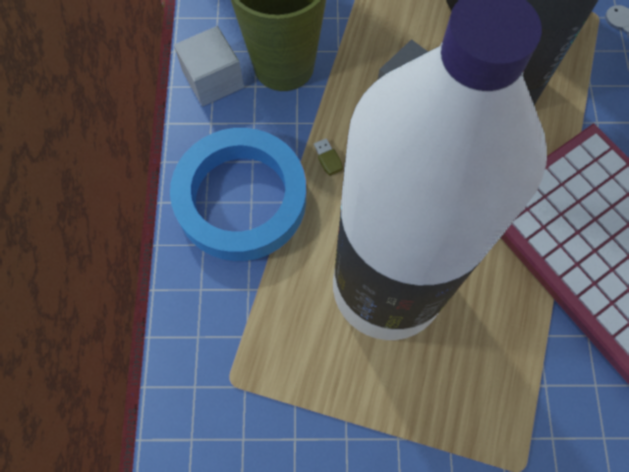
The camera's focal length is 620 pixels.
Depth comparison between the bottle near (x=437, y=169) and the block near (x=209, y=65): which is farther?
block
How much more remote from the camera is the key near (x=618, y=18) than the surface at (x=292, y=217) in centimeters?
9.5
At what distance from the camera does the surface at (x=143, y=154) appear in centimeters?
152.4
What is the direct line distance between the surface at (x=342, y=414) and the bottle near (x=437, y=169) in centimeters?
27.1
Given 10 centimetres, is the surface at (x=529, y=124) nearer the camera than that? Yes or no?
No.
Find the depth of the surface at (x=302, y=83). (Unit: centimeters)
55.7
